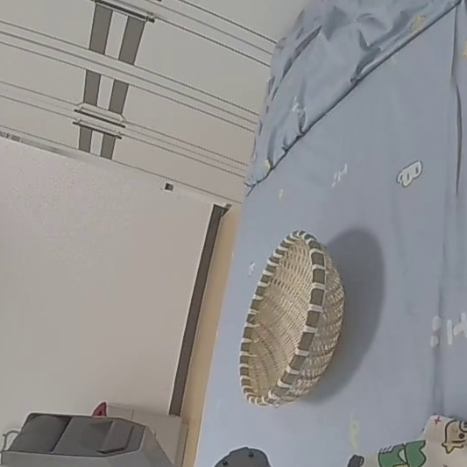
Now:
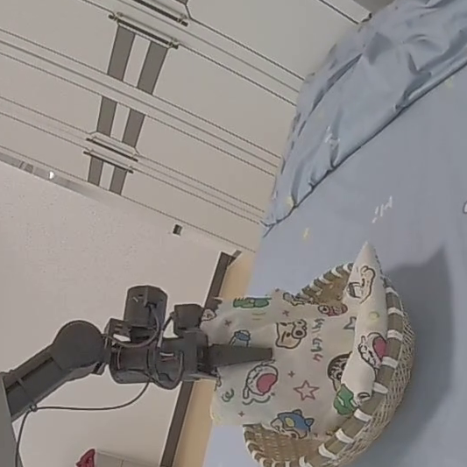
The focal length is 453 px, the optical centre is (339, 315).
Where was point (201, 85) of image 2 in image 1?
[180, 53]
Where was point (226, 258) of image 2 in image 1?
[219, 209]
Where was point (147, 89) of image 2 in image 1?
[129, 61]
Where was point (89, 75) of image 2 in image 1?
[72, 52]
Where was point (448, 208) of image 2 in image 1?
[386, 178]
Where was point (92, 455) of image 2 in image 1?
[104, 407]
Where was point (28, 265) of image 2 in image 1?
[28, 233]
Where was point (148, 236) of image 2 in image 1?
[141, 195]
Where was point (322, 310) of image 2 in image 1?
[284, 270]
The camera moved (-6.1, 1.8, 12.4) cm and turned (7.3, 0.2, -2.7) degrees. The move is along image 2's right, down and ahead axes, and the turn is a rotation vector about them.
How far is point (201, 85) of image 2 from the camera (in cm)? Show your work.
In image 1: (180, 53)
Lens distortion: too large to triangulate
Depth ≈ 142.9 cm
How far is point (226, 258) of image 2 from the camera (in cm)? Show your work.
In image 1: (219, 209)
Lens distortion: small
Without the rotation = (219, 209) rotated by (-7.3, -0.2, 2.7) degrees = (224, 263)
Parallax in y = 263 - 258 = 5 px, too small to triangulate
Depth ≈ 374.2 cm
